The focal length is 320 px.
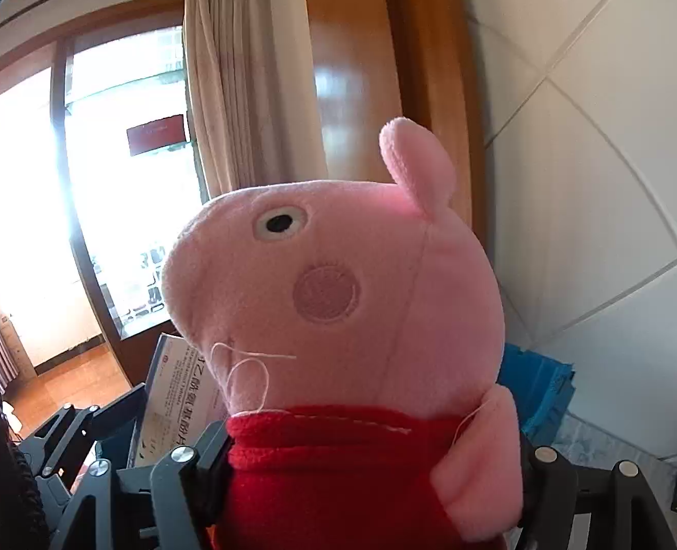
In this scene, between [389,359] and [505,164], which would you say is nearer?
[389,359]

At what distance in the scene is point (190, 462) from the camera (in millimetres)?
74

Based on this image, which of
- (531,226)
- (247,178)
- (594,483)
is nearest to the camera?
(594,483)

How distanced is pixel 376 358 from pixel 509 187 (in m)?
0.496

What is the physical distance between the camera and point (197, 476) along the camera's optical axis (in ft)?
0.235

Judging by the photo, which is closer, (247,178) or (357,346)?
(357,346)

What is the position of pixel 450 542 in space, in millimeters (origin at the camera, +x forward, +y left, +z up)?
(57, -29, -71)

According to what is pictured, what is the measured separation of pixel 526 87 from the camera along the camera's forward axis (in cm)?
35.2

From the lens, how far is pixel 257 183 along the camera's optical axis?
1416 millimetres

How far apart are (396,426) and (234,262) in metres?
0.064

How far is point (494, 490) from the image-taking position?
0.059 metres

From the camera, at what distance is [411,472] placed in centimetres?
6.8

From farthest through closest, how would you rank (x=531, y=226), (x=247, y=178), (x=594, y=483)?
(x=247, y=178) > (x=531, y=226) > (x=594, y=483)

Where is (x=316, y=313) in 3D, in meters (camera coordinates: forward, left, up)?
(0.081, 0.006, -0.010)

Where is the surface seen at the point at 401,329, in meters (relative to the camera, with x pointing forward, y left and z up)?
(0.077, -0.016, -0.014)

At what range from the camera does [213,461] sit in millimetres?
77

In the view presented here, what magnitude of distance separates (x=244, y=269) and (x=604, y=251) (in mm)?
423

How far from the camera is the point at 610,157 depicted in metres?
0.256

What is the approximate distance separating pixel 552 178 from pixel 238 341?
463mm

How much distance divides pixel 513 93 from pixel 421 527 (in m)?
0.541

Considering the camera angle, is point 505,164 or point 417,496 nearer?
point 417,496

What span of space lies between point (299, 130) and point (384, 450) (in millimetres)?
1314

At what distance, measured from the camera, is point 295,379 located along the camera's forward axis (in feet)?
0.256
